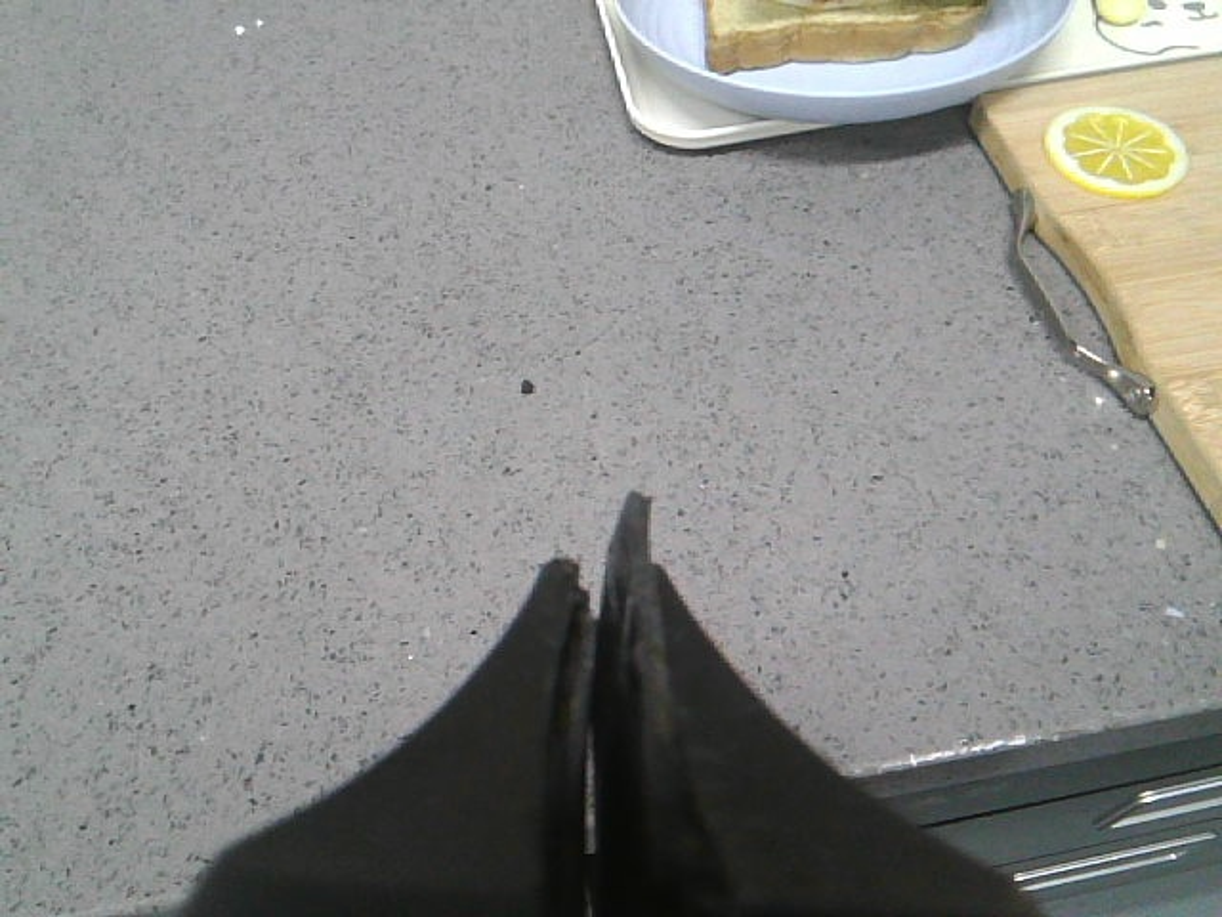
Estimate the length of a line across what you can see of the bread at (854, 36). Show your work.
Physical span ≈ 12.8 cm
Endpoints: (707, 36), (972, 36)
Span in pixels = 972 - 707 = 265 px
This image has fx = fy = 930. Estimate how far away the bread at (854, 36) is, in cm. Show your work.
Depth = focal length × physical span / span in pixels = 930 × 12.8 / 265 = 44.9 cm
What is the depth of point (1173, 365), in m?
0.342
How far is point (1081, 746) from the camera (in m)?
0.298
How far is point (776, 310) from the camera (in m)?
0.394
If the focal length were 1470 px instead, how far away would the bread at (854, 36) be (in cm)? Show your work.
Depth = focal length × physical span / span in pixels = 1470 × 12.8 / 265 = 71.0 cm
